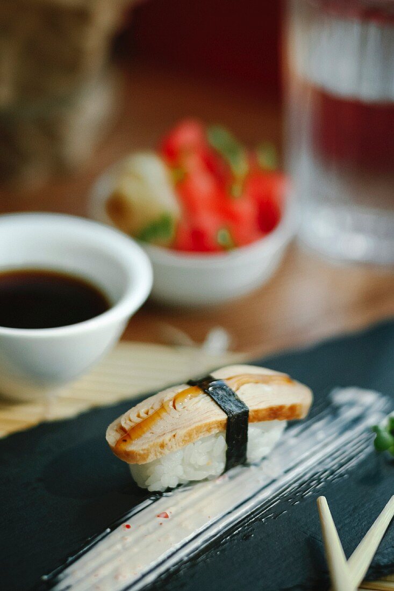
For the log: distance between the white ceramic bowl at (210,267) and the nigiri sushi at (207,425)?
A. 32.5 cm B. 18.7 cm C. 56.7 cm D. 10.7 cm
D. 10.7 cm
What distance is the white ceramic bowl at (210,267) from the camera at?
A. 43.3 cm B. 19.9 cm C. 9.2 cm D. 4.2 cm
A. 43.3 cm
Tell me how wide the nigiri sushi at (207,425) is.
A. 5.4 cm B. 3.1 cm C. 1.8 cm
B. 3.1 cm
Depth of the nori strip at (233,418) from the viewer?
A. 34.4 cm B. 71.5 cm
A. 34.4 cm
